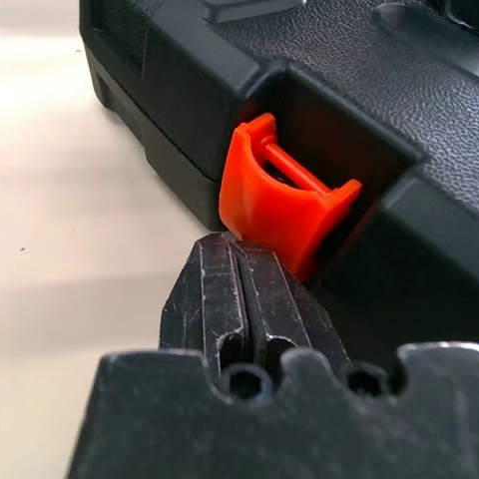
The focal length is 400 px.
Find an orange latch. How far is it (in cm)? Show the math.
Position in the image: (272, 214)
Endpoints: (228, 157), (331, 229)
Size in pixels = √((331 - 228)² + (229 - 157)²) = 126 px
Actual size ≈ 2.6 cm
Distance from the camera = focal length · actual size / size in pixels = 400 · 2.6 / 126 = 8.3 cm
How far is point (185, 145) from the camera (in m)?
0.10
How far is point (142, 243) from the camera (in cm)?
12.2
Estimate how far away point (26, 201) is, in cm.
12.7
